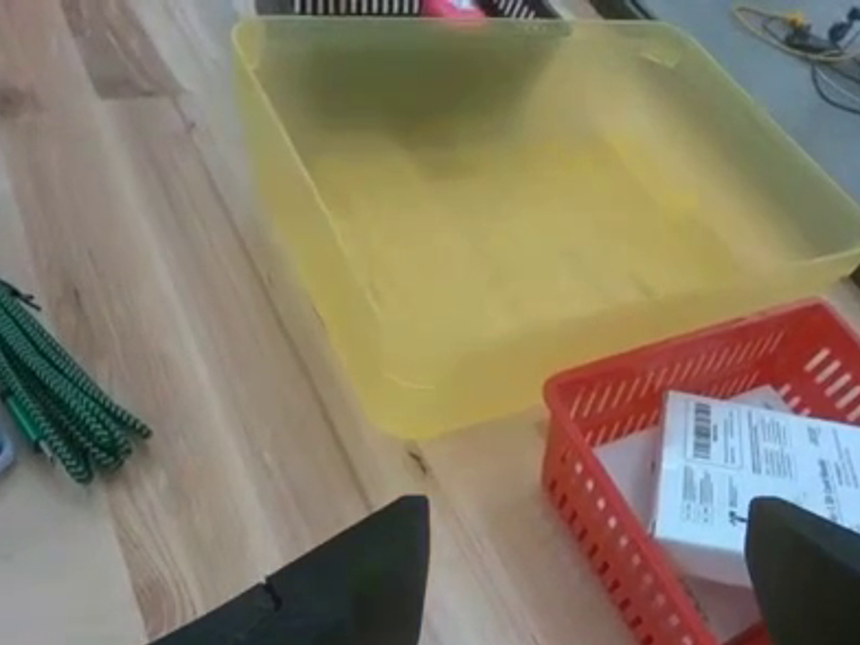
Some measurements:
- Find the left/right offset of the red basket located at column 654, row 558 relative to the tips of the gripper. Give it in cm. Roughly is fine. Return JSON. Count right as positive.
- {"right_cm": 3}
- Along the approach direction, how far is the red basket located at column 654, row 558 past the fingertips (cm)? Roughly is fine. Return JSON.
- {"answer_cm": 9}
